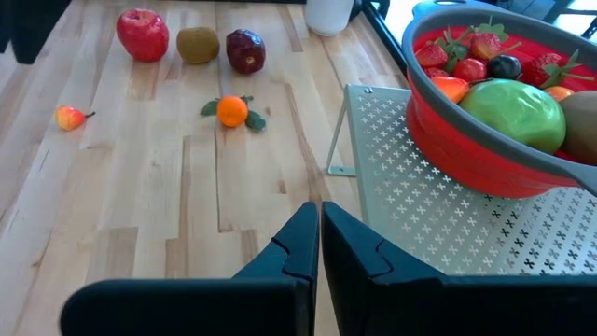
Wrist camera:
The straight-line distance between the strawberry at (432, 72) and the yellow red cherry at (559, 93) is 10 cm.
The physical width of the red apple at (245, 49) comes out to 6 cm.
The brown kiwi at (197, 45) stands 5 cm high.
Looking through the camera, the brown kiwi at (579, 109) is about 21 cm away.
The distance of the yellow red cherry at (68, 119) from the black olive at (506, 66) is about 50 cm.
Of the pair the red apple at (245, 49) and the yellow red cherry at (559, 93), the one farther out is the red apple.
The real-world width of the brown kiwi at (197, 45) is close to 7 cm.
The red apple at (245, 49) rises 6 cm from the table.
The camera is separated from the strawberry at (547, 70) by 27 cm.
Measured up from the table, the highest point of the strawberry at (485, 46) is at 21 cm.
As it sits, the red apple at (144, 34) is 7 cm tall.
